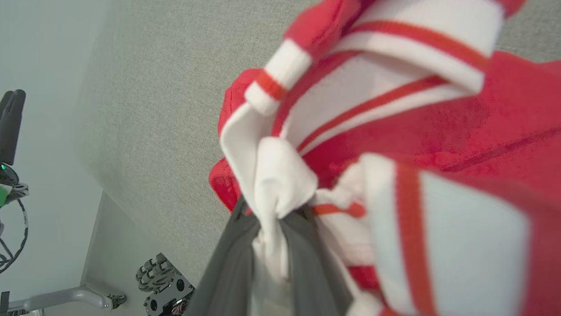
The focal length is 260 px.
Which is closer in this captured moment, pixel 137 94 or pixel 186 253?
pixel 186 253

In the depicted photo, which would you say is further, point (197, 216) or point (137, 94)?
point (137, 94)

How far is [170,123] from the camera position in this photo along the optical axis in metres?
0.315

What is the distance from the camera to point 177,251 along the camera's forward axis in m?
0.275

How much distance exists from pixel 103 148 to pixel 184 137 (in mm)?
179

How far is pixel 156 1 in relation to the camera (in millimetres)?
363

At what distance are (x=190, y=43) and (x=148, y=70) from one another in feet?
0.272

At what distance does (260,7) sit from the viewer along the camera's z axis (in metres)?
0.266

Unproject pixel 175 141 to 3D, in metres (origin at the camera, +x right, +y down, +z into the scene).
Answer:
(-0.127, -0.019, 0.309)

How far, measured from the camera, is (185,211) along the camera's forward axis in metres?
0.281

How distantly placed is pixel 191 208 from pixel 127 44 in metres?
0.287

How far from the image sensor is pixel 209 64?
0.954 feet

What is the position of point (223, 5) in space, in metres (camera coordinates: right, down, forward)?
(-0.066, -0.174, 0.294)

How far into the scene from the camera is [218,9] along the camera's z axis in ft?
0.972

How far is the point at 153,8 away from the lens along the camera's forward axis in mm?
363

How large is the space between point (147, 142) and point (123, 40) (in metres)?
0.187

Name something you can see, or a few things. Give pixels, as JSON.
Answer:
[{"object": "white cloth", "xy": [270, 193]}, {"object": "garment", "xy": [522, 122]}]
